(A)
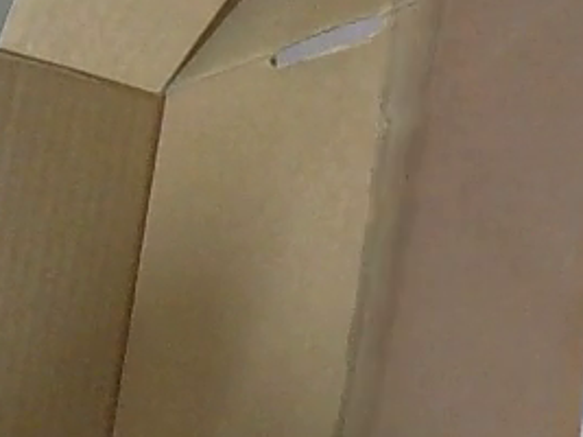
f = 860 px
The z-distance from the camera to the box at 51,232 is 22.8 cm.
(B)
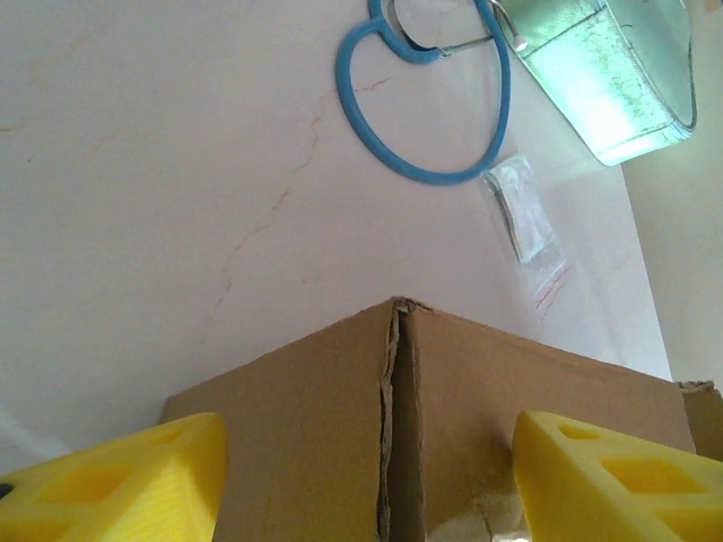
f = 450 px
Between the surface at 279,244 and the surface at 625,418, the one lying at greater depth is the surface at 279,244.
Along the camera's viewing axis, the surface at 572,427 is 8.1 cm out.
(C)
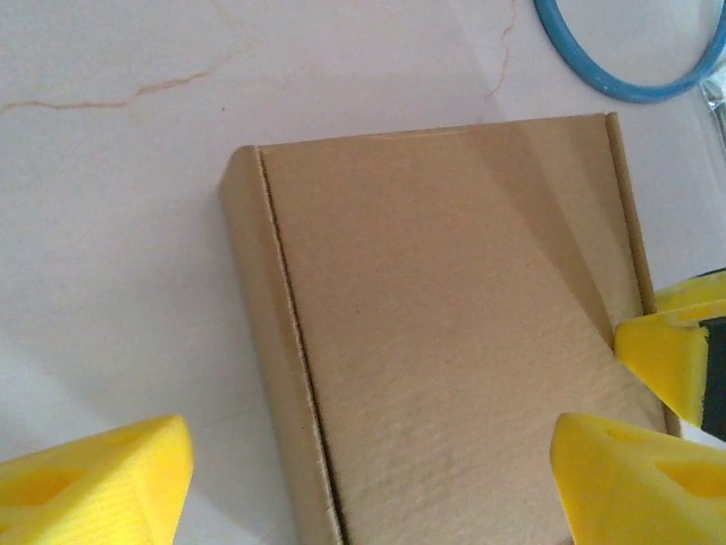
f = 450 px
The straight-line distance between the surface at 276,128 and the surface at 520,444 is 14.5 cm.
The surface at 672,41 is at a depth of 28.5 cm.
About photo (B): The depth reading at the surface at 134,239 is 19.8 cm.
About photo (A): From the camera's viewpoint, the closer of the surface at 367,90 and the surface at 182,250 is the surface at 367,90.
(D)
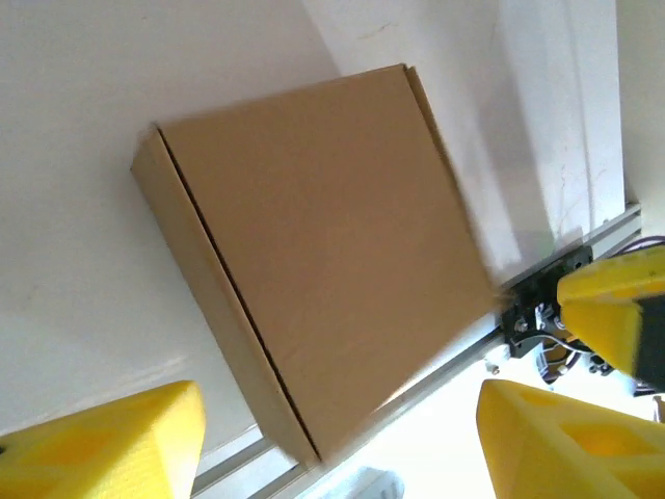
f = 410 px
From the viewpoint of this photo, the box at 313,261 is 17.9 cm away.
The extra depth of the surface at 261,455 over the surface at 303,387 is 7.0 cm.
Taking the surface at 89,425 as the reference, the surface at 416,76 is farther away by 16.0 cm.
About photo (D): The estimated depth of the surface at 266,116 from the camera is 17.5 cm.
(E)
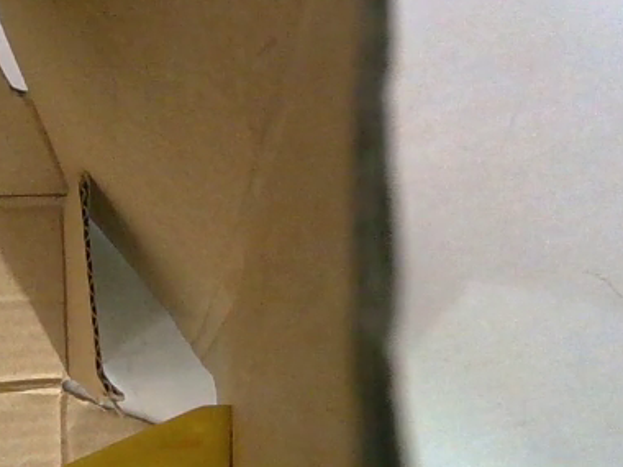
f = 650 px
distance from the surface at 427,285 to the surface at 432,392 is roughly 2.4 cm
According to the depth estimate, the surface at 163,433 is 8.2 cm from the camera.
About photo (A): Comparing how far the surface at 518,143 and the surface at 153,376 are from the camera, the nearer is the surface at 518,143.
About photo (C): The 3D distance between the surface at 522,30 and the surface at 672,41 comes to 13.2 cm.
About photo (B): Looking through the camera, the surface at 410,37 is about 34.9 cm away.
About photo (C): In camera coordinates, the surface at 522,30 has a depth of 22.9 cm.
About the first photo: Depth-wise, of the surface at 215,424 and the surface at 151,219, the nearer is the surface at 215,424.
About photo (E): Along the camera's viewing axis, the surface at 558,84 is 16.0 cm out.
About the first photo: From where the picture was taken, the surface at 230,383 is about 18.6 cm away.
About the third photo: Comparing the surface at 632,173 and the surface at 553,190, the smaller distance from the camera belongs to the surface at 553,190.
